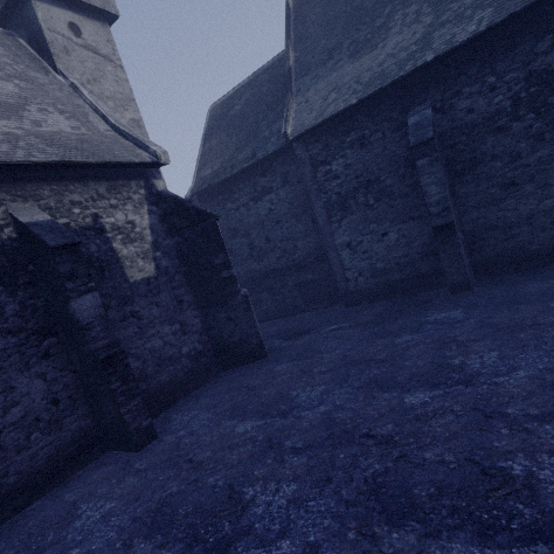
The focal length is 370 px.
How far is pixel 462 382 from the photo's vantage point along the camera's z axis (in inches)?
258

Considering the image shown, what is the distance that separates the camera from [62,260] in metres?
7.59

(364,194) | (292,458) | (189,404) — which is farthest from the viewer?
(364,194)

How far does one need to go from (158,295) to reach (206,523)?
7.09 metres

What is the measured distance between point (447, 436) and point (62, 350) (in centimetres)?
784

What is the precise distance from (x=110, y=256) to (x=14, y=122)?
4.14 m

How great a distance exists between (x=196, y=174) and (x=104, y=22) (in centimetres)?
681

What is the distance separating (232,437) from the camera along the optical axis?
707 centimetres

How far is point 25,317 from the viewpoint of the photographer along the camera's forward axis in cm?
763

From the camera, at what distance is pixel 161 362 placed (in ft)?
33.5

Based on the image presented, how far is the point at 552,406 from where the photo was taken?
5.20 metres

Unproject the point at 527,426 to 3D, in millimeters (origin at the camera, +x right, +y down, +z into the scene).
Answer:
(3184, 1934, 4929)

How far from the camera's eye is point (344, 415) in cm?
663

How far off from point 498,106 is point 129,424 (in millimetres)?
13225

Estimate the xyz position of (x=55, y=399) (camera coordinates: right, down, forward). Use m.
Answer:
(-4.92, 2.72, 7.67)

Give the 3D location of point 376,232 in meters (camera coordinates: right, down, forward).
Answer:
(3.61, -1.57, 14.39)

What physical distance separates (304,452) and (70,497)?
4.75 metres

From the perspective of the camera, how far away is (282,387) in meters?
8.95

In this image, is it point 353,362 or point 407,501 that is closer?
point 407,501

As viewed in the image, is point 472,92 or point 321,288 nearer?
point 472,92

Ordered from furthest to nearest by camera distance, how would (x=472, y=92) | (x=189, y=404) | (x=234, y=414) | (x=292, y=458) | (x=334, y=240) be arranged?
(x=334, y=240)
(x=472, y=92)
(x=189, y=404)
(x=234, y=414)
(x=292, y=458)

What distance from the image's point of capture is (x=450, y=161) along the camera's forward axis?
12.8m

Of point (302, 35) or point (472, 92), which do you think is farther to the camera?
point (302, 35)
